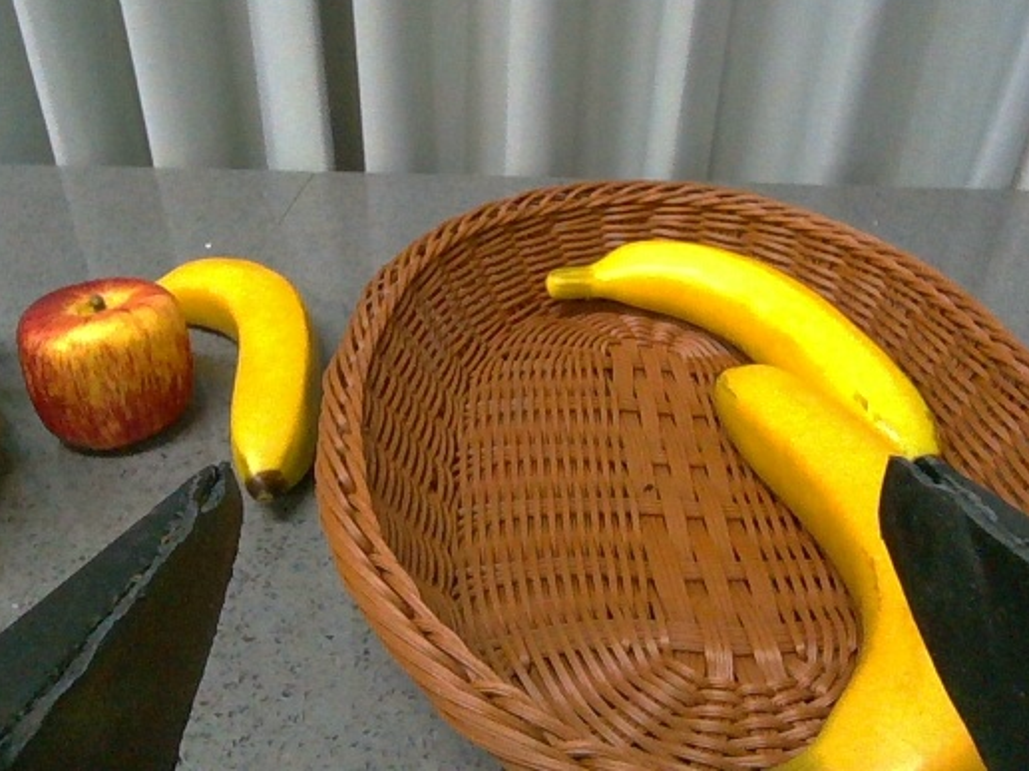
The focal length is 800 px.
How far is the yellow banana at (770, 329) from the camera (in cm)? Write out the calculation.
Physical span ≈ 15.7 cm
Edge pixels: (606, 257), (917, 395)
Apparent span = sqrt((917 - 606)^2 + (395 - 257)^2) = 340 px
Depth = focal length * physical span / apparent span = 800 * 15.7 / 340 = 36.9 cm
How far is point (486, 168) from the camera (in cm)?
65.6
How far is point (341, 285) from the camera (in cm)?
47.2
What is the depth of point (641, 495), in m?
0.308
